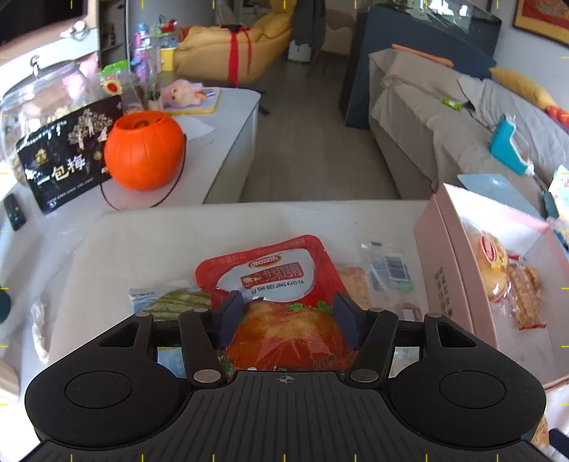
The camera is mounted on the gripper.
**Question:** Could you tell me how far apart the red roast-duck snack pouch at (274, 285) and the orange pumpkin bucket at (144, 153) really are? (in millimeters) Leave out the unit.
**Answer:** 335

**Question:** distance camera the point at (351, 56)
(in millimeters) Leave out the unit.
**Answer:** 1589

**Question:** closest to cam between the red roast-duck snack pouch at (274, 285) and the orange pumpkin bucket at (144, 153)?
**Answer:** red roast-duck snack pouch

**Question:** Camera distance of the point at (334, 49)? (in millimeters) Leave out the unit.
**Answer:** 2274

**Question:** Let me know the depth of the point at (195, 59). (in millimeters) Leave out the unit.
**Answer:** 1211

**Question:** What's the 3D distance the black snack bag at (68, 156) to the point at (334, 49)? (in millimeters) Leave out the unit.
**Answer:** 2781

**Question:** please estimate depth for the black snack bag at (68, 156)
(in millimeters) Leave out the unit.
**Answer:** 362

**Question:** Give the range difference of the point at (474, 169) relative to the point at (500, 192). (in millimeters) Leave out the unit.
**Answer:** 87

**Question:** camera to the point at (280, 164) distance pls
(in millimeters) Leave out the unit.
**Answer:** 1280

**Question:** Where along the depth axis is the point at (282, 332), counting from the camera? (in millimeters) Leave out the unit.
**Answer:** 142

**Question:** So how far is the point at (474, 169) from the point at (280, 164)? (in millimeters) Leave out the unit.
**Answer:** 884

